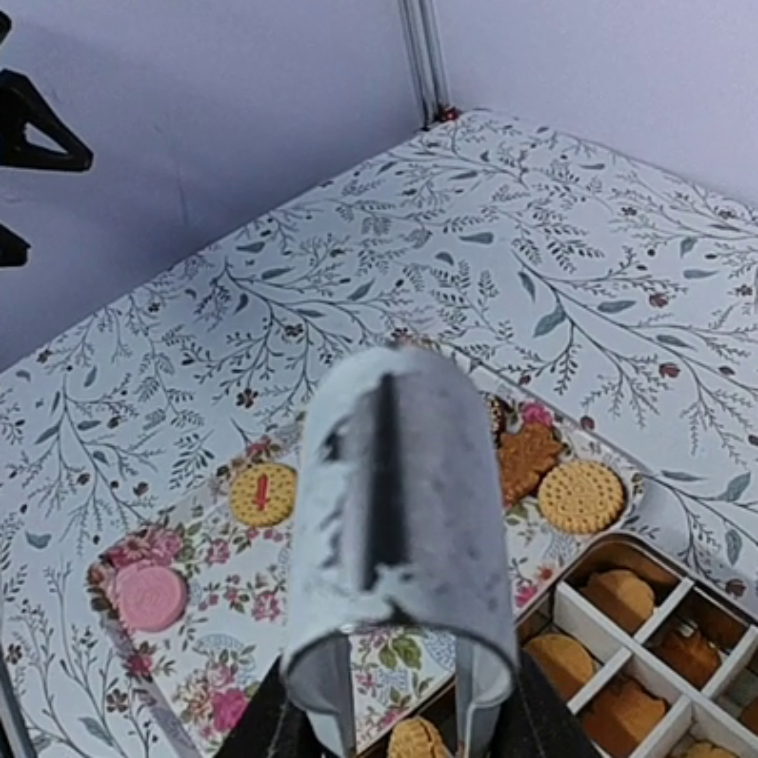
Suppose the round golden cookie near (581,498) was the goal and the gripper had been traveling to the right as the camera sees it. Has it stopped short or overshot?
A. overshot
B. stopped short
B. stopped short
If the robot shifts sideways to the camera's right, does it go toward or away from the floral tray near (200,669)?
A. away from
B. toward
A. away from
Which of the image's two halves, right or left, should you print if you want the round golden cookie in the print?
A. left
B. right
B. right
